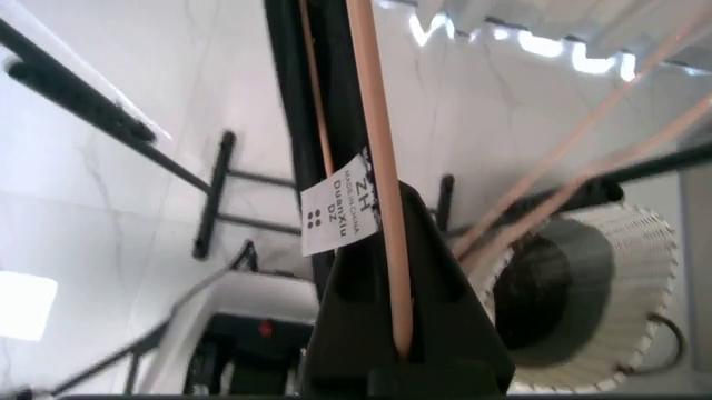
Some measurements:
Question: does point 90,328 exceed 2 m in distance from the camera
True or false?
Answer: False

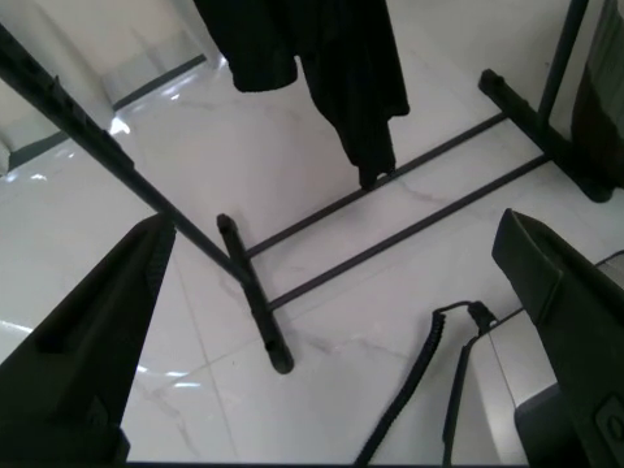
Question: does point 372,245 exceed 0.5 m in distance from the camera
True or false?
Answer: True

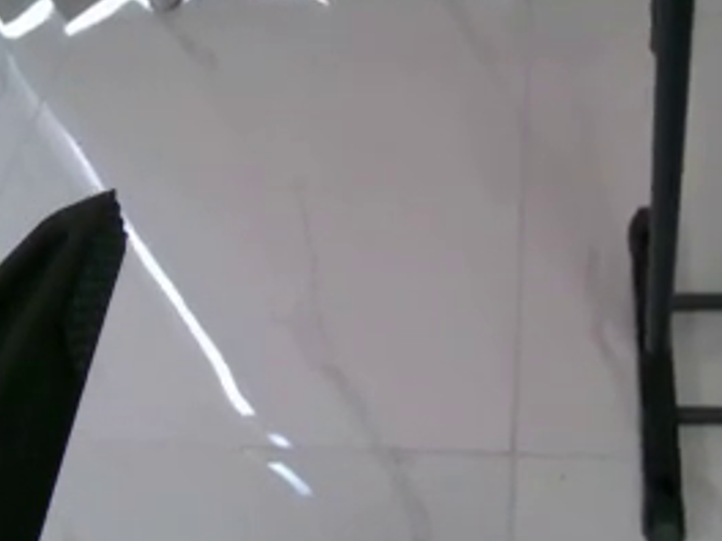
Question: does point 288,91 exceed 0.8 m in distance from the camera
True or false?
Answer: True

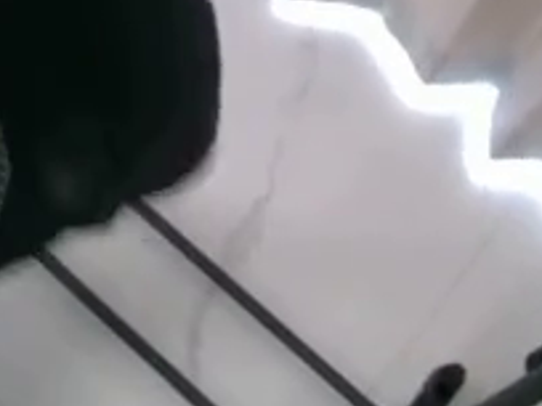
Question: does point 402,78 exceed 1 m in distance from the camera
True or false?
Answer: True

